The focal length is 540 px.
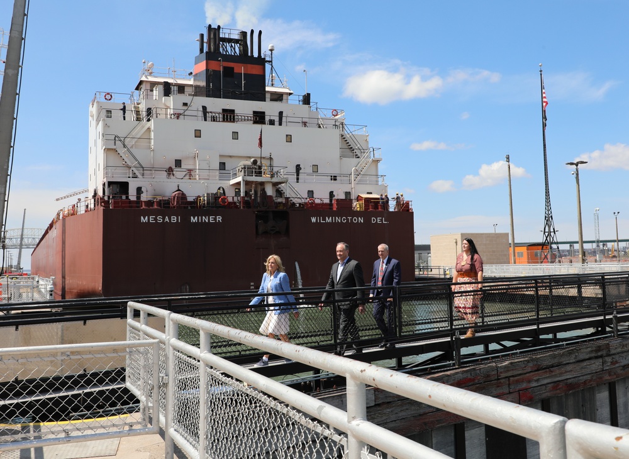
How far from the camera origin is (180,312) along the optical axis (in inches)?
268

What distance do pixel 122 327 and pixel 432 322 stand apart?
214 inches

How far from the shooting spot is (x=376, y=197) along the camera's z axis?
23.5 meters

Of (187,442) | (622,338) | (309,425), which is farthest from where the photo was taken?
(622,338)

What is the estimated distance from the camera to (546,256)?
41500 mm

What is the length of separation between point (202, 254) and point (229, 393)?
17.2 meters

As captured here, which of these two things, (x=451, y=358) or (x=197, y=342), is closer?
(x=197, y=342)

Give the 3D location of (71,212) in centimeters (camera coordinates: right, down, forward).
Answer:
(-1132, -78, 2527)

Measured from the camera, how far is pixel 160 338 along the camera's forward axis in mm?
4621

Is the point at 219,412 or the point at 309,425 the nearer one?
the point at 309,425

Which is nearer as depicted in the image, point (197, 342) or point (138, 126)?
point (197, 342)

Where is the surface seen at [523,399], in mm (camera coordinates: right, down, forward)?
(2982, 2426, 7738)

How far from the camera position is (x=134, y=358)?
5668 mm

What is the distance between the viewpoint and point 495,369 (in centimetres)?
748

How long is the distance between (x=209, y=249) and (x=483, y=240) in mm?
26901

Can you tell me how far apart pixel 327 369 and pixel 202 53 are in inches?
1180

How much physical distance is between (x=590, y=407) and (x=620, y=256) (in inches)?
2698

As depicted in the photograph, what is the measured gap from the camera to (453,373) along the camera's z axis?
23.4 feet

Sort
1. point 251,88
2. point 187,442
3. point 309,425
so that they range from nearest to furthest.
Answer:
point 309,425 < point 187,442 < point 251,88

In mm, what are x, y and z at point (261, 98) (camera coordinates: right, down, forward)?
(-2848, -7027, 29078)

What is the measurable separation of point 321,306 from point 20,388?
4876mm

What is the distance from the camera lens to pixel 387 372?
5.74 ft

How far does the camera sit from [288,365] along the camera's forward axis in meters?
6.21
